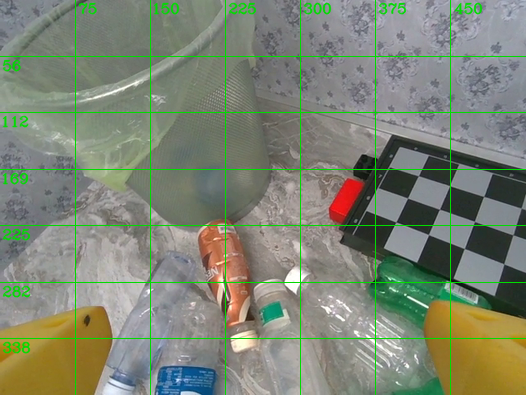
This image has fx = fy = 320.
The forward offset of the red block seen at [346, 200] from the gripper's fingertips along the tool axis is 13.1 inches.
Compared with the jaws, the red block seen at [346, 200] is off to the right.
